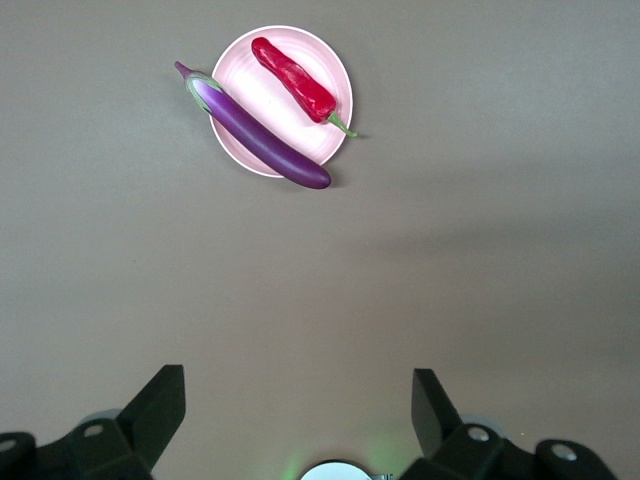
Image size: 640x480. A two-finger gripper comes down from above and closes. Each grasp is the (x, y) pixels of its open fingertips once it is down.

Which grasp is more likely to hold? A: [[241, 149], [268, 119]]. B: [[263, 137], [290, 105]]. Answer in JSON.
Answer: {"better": "A", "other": "finger_hits_object"}

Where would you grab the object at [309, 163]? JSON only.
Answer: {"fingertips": [[239, 149], [264, 115]]}

